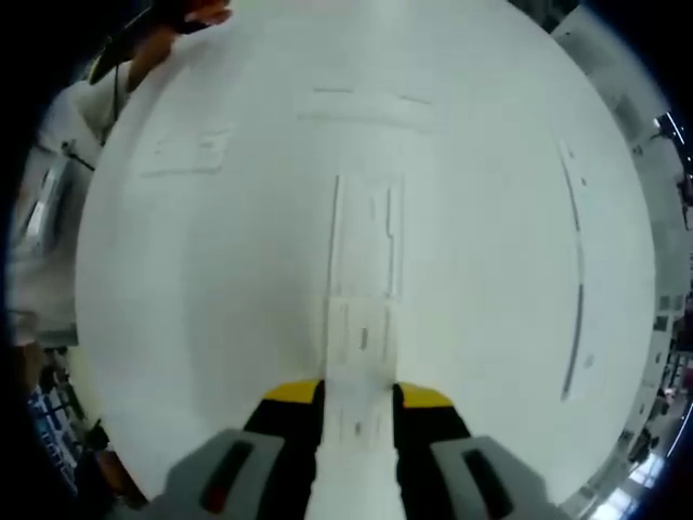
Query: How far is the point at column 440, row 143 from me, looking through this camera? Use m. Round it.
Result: roughly 0.13 m
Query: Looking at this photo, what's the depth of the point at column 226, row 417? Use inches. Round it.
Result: roughly 5 in
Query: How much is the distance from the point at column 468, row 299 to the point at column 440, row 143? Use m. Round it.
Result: roughly 0.11 m
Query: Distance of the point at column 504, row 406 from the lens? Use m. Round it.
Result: roughly 0.13 m
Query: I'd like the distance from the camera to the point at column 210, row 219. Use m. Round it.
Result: roughly 0.12 m
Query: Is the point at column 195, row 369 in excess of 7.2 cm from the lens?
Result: yep
